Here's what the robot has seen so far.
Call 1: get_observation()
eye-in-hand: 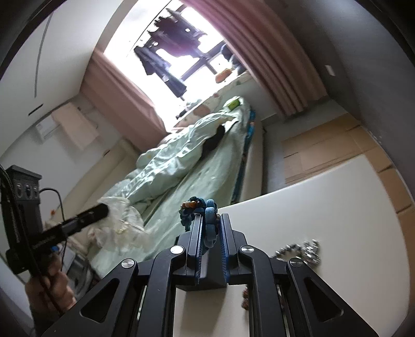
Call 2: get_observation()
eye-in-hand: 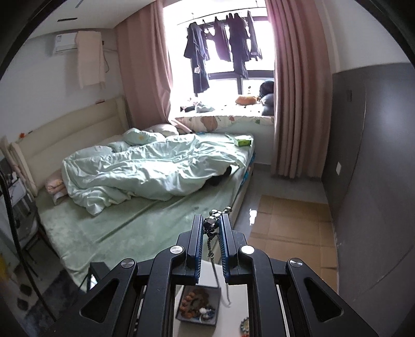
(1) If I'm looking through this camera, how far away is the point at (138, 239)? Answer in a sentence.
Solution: The point at (138, 239) has a depth from the camera of 57.9 centimeters.
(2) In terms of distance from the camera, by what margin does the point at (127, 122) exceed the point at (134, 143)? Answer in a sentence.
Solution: From the viewpoint, the point at (127, 122) is farther than the point at (134, 143) by approximately 74.1 centimeters.
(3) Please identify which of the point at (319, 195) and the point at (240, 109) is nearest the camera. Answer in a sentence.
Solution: Between the point at (319, 195) and the point at (240, 109), the one that comes first in depth is the point at (319, 195).
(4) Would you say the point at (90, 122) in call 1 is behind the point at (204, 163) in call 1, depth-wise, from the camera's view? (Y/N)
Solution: Y
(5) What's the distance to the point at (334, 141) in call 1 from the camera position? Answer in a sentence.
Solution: The point at (334, 141) in call 1 sits 79.8 centimeters from the camera.
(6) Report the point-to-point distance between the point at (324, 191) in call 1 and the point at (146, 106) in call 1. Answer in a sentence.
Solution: As the crow flies, the point at (324, 191) in call 1 to the point at (146, 106) in call 1 is 205.0 centimeters.
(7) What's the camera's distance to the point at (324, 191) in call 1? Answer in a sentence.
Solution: In camera coordinates, the point at (324, 191) in call 1 has a depth of 22.6 centimeters.
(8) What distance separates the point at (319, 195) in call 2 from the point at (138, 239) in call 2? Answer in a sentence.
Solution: The point at (138, 239) in call 2 lies at a distance from the point at (319, 195) in call 2 of about 155.0 centimeters.
